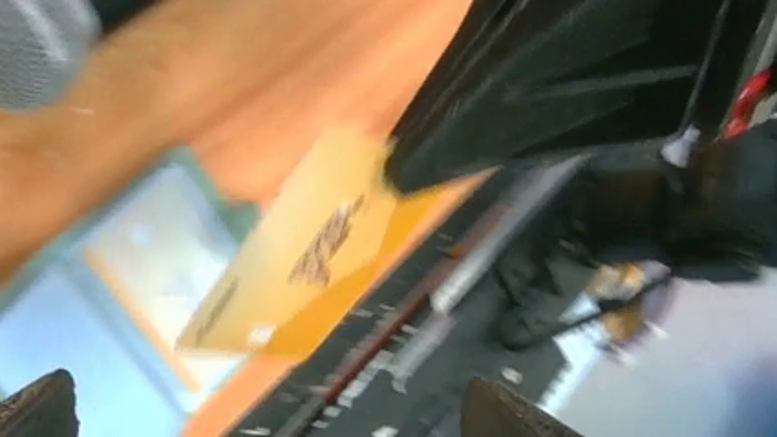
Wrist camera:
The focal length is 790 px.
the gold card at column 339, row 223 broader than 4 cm yes
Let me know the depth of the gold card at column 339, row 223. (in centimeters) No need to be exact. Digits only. 21
